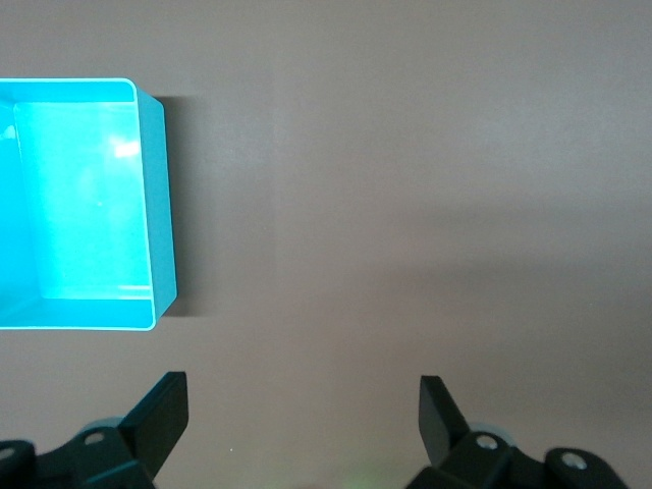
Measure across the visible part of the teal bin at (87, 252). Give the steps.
Actual span ~ 32.8 cm
Edges: (88, 79), (88, 328)
Apparent span = 328 - 79 = 249 px
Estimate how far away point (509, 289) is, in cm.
62.3
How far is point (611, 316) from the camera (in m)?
0.630
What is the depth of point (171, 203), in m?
0.605
